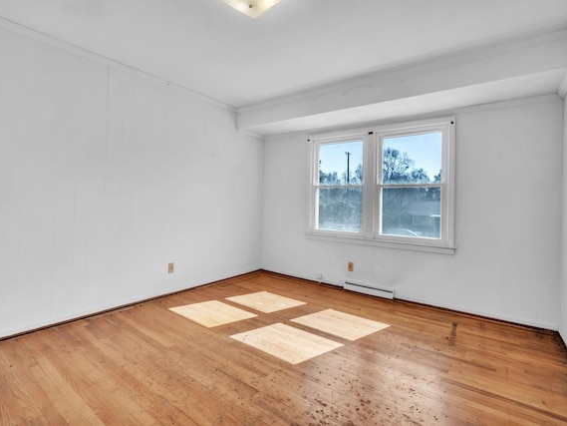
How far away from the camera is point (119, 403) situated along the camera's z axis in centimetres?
168

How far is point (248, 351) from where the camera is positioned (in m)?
2.31

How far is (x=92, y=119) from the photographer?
2888mm

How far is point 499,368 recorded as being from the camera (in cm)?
213

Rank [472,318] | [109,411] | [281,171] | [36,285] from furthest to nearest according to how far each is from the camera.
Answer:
[281,171]
[472,318]
[36,285]
[109,411]

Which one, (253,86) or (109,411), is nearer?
(109,411)

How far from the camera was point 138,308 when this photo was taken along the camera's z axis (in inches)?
124

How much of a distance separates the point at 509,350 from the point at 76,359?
333 centimetres

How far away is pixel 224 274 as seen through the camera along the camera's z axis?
438 cm

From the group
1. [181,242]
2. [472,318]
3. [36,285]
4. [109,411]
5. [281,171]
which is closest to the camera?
[109,411]

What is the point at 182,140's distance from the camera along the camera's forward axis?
3.73m

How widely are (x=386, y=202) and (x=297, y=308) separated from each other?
1776mm

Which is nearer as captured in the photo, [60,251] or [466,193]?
[60,251]

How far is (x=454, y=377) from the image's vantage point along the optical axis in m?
2.01

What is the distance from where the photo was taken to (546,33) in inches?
91.9

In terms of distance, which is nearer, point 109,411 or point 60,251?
point 109,411

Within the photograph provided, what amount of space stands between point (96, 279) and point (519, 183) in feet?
14.2

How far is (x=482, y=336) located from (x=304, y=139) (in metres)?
3.27

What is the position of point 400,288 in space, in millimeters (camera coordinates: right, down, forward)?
(1436, 933, 3665)

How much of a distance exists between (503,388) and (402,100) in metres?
2.57

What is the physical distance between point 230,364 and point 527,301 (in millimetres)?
2890

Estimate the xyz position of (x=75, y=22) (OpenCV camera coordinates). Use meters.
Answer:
(-1.67, -1.53, 2.36)

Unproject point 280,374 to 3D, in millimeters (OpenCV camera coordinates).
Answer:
(-20, 1093, 2008)
